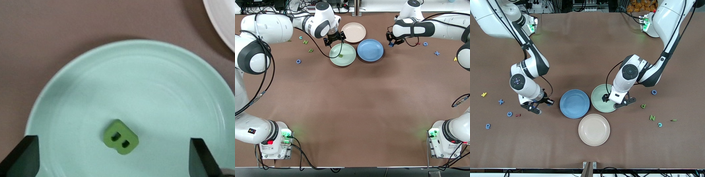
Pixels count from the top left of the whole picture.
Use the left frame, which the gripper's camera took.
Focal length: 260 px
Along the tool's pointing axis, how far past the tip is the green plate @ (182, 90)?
approximately 0.077 metres
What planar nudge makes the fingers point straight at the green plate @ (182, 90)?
right 0.058 metres, up 0.020 metres
